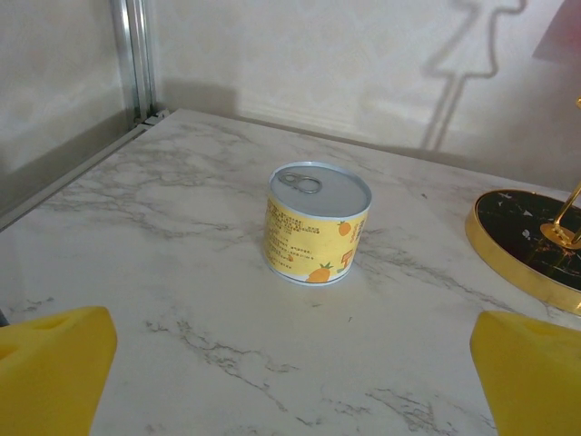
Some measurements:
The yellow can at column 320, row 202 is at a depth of 0.243 m.
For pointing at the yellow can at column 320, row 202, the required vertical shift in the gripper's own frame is down.
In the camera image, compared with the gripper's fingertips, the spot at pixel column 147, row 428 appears lower.
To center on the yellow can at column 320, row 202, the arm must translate right.
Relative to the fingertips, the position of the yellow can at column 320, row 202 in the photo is higher.
